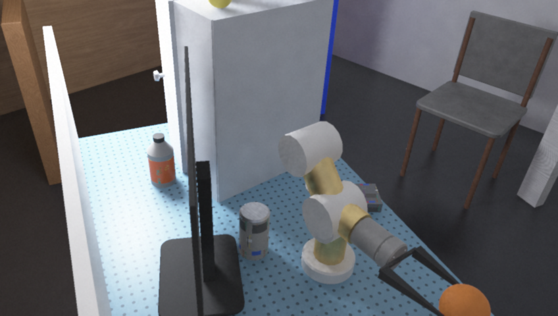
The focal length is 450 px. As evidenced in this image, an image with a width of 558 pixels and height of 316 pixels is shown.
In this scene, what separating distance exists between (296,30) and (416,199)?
62.55 inches

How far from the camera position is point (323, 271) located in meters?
0.952

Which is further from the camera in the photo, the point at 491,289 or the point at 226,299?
the point at 491,289

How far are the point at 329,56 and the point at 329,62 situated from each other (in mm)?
41

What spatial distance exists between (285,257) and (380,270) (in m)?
0.289

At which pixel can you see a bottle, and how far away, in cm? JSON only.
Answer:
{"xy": [161, 162], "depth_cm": 115.7}

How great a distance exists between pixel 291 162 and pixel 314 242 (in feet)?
0.720

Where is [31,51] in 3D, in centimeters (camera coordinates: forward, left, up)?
(210.0, 114.6, 49.6)

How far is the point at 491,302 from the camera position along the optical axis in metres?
1.867

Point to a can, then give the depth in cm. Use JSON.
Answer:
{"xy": [254, 230], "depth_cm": 95.5}

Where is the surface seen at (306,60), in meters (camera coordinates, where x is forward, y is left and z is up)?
(1.129, -0.070, 0.242)

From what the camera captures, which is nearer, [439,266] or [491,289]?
[439,266]

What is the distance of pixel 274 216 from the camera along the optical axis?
1.134 m

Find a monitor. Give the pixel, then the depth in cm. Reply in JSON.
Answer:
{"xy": [179, 251], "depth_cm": 101.1}

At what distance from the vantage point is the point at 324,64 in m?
1.177

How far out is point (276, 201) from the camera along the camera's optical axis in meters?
1.184

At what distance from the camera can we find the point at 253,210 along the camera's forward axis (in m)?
0.967

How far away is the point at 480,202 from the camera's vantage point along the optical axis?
7.876 ft

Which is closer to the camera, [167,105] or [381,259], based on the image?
[381,259]

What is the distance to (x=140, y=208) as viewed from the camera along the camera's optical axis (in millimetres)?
1134
